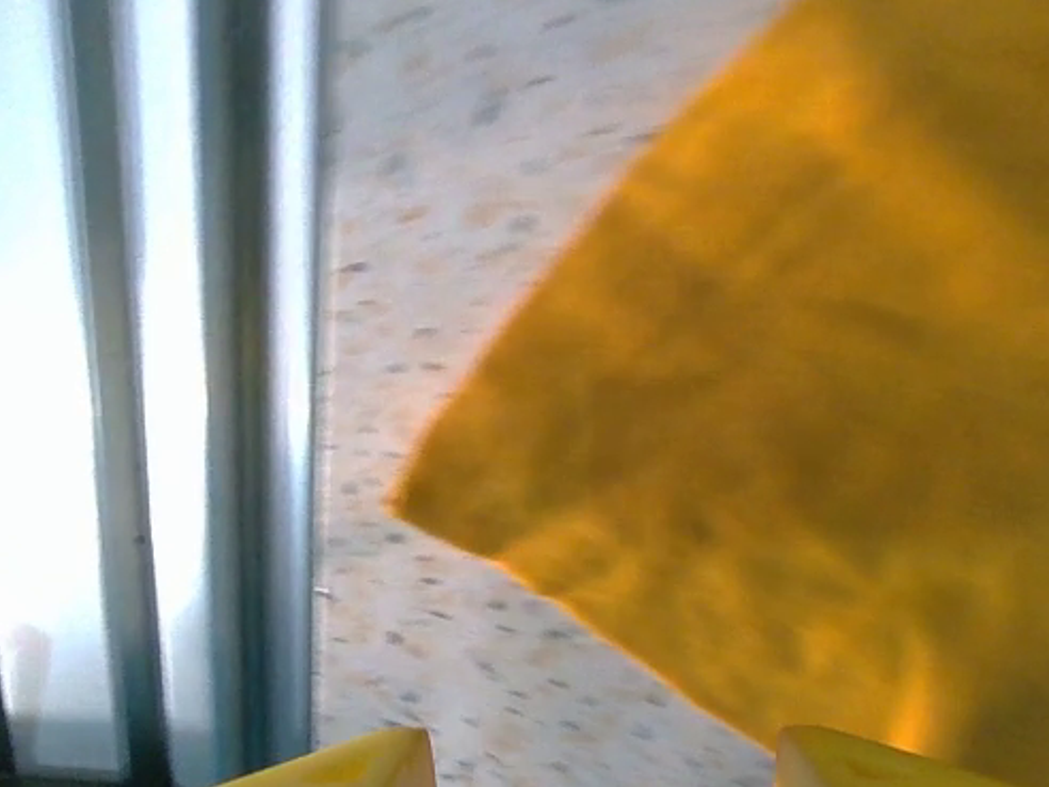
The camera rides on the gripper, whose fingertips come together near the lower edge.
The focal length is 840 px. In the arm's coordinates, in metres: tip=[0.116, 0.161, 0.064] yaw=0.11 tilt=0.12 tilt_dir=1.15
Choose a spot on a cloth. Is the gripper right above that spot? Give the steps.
Cloth: at (870, 423)
Going straight down, the gripper lands at: (583, 551)
Error right in the image ~ 0.047 m
Error up in the image ~ 0.023 m
Image right, in the arm's axes = (cos(yaw), sin(yaw)) = (cos(0.11), sin(0.11)) = (0.994, 0.110)
Image up, in the arm's axes = (-sin(yaw), cos(yaw)) = (-0.110, 0.994)
Move = error right * image right + error up * image up = 0.047 * (0.994, 0.110) + 0.023 * (-0.110, 0.994) = (0.044, 0.028) m
Goal = tip + move = (0.116, 0.161) + (0.044, 0.028) = (0.160, 0.189) m
Distance to move = sqrt(0.044**2 + 0.028**2) = 0.052 m
Lined up (within 0.02 m)? 0.052 >= 0.02, so no
